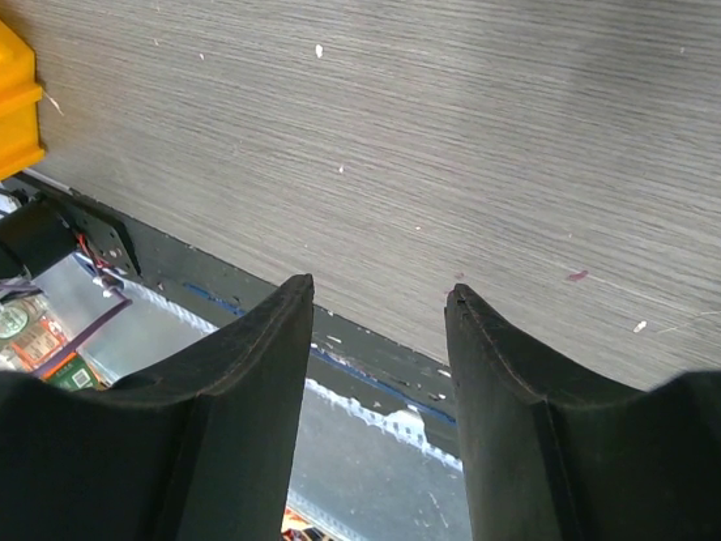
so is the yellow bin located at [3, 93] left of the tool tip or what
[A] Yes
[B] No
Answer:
[A]
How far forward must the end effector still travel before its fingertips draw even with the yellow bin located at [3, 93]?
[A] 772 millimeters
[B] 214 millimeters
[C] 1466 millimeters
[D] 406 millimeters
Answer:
[B]
